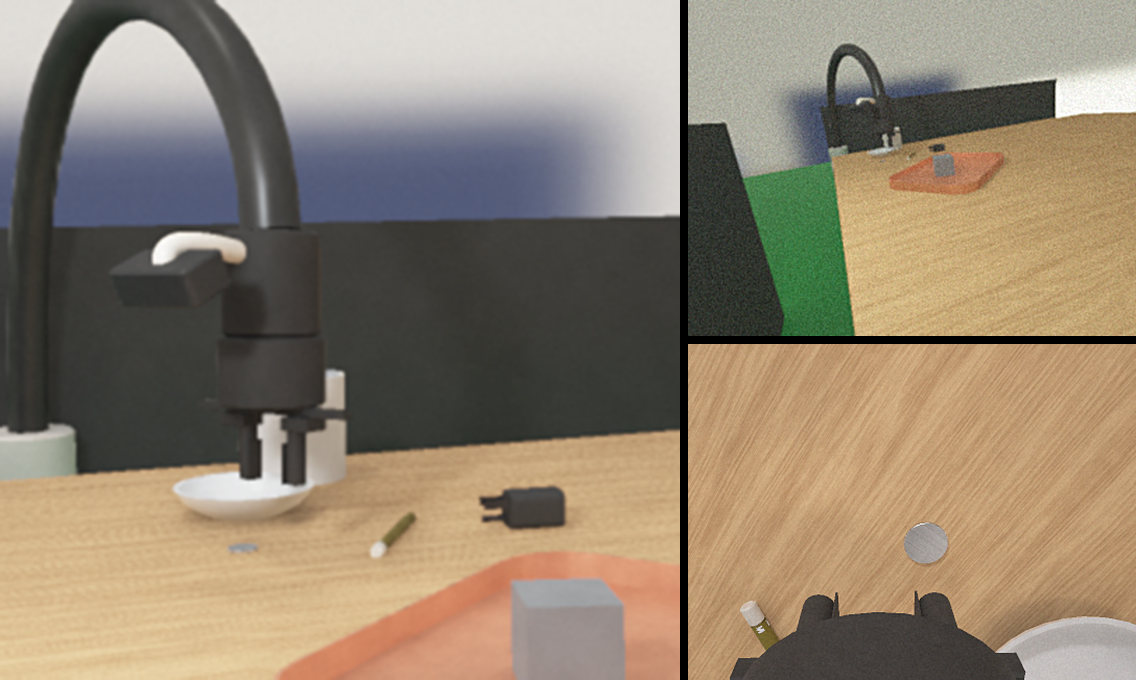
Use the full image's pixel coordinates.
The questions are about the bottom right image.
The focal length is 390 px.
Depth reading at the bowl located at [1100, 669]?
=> 213mm
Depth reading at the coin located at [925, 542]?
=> 183mm
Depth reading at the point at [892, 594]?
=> 193mm
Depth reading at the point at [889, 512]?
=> 179mm
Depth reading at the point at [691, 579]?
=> 181mm
